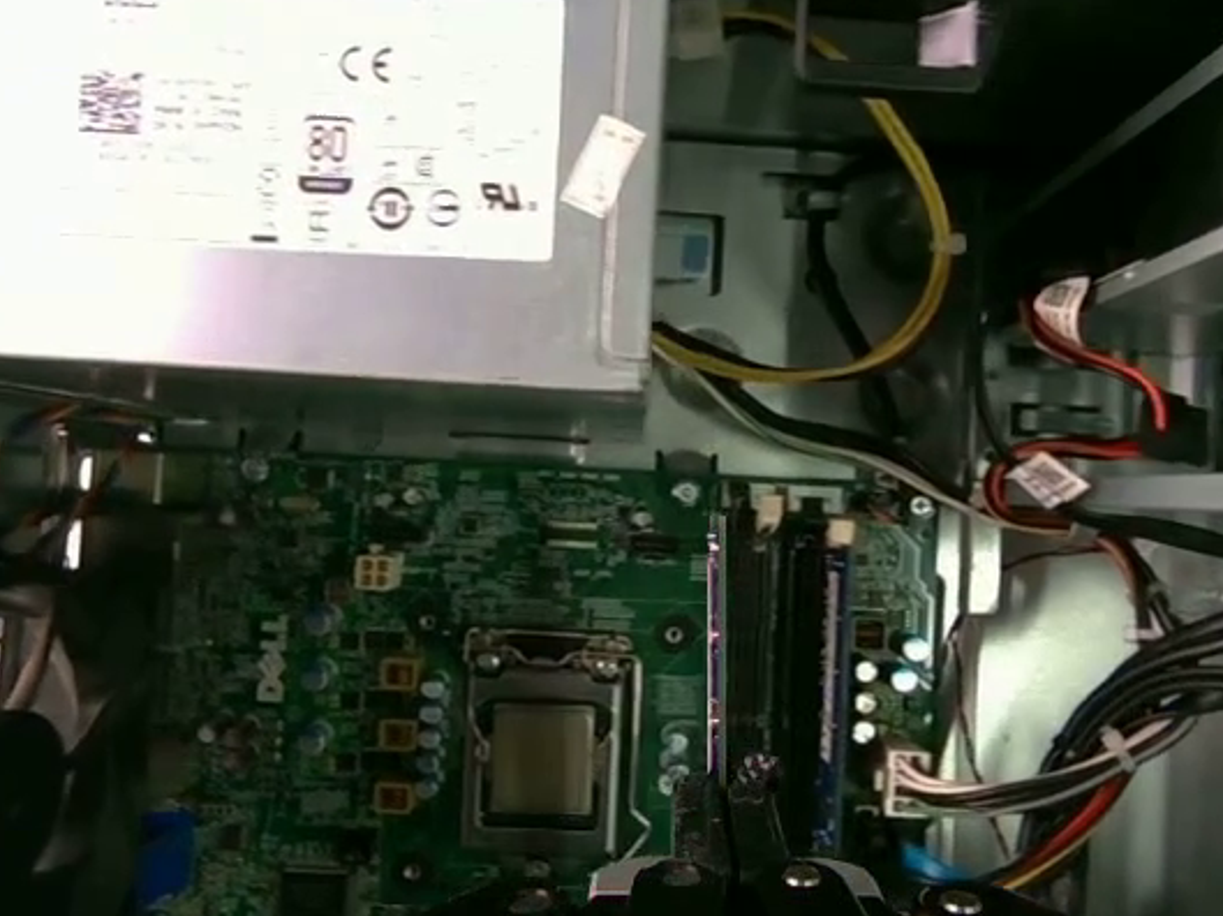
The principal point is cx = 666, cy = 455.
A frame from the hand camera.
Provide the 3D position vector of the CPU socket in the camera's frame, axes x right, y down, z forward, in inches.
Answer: (-1.3, 2.9, 10.9)
